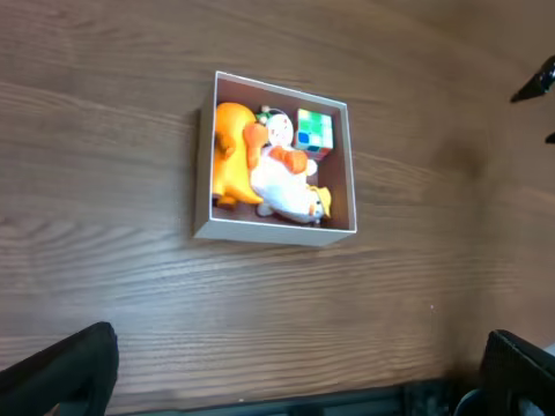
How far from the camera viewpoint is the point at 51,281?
0.416m

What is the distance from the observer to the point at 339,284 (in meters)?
0.549

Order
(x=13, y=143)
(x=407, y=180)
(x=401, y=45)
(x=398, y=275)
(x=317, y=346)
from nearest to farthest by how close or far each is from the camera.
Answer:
(x=13, y=143)
(x=317, y=346)
(x=398, y=275)
(x=407, y=180)
(x=401, y=45)

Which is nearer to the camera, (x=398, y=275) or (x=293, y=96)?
(x=293, y=96)

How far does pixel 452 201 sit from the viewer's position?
69.3 centimetres

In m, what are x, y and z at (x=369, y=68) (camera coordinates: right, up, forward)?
(0.176, 0.266, 0.705)

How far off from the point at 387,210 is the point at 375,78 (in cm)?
26.5

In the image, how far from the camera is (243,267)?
1.645 feet

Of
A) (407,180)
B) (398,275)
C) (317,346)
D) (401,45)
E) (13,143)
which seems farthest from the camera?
(401,45)

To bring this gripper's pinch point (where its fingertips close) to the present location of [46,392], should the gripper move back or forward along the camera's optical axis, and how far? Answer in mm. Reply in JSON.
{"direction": "back", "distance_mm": 22}

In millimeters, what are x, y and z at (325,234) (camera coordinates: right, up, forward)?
(62, -33, 475)

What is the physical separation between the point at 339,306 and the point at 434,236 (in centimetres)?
23.8

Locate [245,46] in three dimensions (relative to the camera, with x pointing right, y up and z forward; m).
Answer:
(-0.050, 0.258, 0.605)

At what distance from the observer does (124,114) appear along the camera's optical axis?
19.62 inches

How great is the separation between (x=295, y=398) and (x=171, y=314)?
19.0 centimetres

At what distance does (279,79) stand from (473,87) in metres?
0.495

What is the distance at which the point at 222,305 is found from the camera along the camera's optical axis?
1.564ft

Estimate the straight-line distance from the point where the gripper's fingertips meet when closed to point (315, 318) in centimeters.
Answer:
44.4

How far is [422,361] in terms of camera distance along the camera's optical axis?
1.863ft

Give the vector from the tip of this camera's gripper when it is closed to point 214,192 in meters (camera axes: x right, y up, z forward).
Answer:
(-0.080, 0.053, 0.361)

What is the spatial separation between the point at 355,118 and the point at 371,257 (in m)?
0.246

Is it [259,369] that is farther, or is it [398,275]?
[398,275]

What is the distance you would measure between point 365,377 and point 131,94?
0.505m

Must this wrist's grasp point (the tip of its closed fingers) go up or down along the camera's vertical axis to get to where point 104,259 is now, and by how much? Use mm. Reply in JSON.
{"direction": "down", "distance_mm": 25}

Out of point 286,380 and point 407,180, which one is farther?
point 407,180

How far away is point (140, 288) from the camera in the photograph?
447 millimetres

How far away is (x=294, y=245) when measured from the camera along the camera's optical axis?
53.9cm
